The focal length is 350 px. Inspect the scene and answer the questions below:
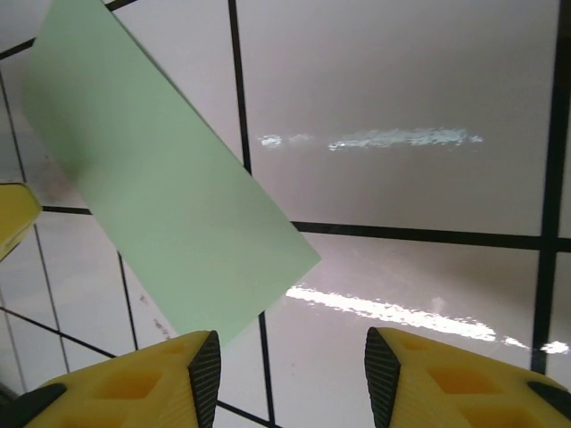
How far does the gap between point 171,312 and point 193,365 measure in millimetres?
124

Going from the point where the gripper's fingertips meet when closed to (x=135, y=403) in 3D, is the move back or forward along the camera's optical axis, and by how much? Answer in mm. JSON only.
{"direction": "back", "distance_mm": 34}

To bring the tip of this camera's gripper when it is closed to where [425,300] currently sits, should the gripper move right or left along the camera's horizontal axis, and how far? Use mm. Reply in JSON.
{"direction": "right", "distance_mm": 44}

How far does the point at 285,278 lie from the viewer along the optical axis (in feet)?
0.472

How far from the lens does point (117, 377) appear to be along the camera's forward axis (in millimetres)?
70

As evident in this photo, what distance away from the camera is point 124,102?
6.80 inches

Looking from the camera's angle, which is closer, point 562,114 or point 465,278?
point 562,114

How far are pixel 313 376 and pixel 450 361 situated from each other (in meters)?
0.088

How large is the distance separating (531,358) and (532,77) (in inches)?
3.11

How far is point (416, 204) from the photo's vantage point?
0.110 metres

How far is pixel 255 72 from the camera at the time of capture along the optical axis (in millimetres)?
130

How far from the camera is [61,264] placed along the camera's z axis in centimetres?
24.5

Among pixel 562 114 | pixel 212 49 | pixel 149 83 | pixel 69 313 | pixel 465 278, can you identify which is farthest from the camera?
pixel 69 313

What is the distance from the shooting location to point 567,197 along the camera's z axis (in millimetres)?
90

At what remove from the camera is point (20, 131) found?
23.4 centimetres

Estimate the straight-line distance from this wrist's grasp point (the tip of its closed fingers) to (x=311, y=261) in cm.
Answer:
4.7

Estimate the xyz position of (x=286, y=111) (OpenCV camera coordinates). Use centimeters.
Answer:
(0.1, -3.8, 12.7)

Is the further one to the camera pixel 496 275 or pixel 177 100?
pixel 177 100

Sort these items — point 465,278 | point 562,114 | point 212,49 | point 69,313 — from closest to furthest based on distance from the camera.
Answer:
point 562,114, point 465,278, point 212,49, point 69,313

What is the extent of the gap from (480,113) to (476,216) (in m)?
0.029

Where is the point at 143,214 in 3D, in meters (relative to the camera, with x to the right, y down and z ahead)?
(-0.074, -0.002, 0.184)

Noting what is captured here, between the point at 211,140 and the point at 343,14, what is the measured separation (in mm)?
70

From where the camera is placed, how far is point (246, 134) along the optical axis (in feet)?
0.454

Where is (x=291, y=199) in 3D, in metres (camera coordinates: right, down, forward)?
(0.002, -0.007, 0.134)

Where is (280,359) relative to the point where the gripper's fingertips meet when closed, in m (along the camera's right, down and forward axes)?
(-0.004, 0.028, 0.062)

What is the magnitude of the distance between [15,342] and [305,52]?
378mm
